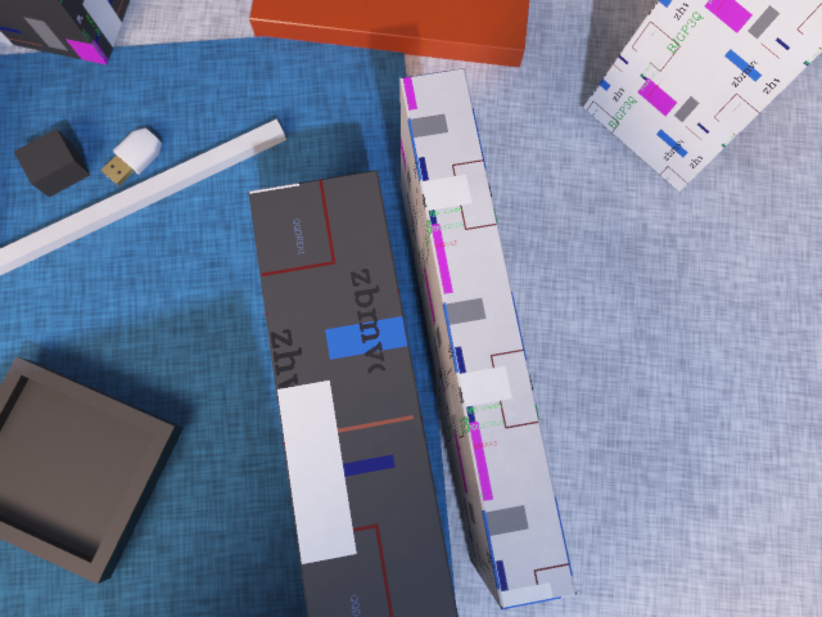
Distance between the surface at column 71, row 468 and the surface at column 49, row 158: 0.160 meters
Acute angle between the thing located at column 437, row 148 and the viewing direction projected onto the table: 13°
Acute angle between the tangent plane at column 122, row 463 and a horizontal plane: 0°
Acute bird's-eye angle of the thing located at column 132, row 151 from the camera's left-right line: 49°
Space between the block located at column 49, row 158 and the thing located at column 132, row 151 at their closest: 0.009 meters
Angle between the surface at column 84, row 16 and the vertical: 0°
